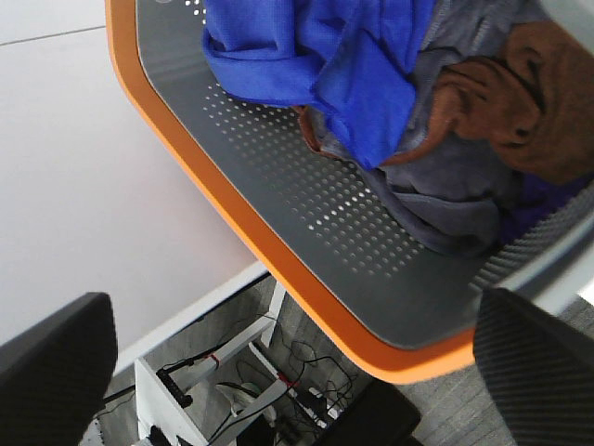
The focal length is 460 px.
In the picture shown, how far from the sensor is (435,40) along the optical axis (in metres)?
0.358

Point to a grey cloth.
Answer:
(445, 195)

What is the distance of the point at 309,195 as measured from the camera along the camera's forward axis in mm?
424

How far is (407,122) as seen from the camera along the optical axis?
37.6 centimetres

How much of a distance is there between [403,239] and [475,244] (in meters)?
0.063

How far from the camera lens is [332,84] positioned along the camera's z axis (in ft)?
1.174

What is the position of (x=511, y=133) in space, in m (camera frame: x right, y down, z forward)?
(0.157, -0.050, 0.335)

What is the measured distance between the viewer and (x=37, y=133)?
429 mm

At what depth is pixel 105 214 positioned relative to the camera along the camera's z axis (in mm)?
398

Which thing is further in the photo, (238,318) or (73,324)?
(238,318)

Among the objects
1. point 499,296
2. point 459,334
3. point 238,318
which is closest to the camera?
point 499,296

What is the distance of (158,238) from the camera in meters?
0.406

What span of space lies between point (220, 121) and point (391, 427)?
4.539 ft

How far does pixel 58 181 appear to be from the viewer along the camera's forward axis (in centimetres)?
40.2

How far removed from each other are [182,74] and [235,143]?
9.5 centimetres

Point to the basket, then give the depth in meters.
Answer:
[306,214], 0.411 meters

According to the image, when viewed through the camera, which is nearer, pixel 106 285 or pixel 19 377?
pixel 19 377

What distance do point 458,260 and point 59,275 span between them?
0.317m

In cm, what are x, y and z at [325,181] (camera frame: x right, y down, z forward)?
(2.9, -2.0, 44.0)

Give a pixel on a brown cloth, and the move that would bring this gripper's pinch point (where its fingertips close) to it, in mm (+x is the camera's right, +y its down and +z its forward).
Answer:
[520,93], offset (158, -108, 204)
